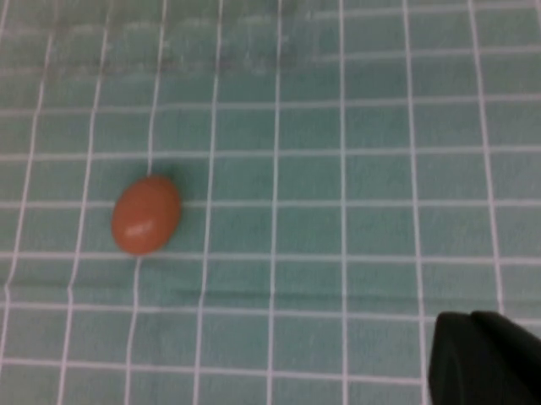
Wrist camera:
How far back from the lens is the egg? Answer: about 33.3 cm
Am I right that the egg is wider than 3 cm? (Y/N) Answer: Y
